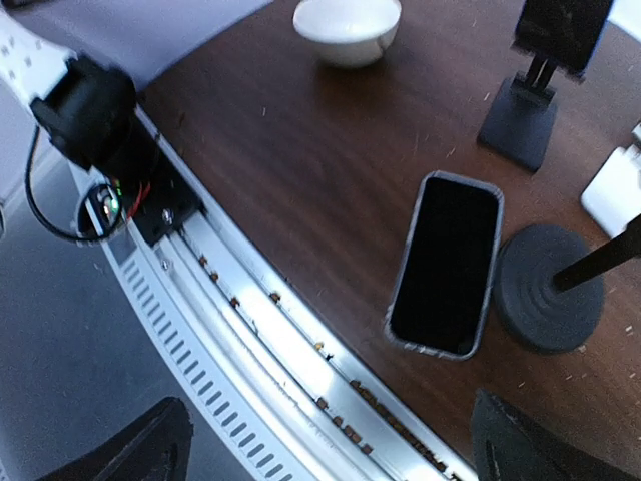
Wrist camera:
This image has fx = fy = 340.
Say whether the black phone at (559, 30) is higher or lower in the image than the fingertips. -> Higher.
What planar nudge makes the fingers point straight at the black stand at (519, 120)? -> 20.0 centimeters right and 7.9 centimeters up.
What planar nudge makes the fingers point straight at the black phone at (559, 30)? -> 19.0 centimeters right and 16.5 centimeters up.
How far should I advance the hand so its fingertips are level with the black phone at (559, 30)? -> 18.7 centimeters.
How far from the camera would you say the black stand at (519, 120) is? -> 30.1 centimeters.
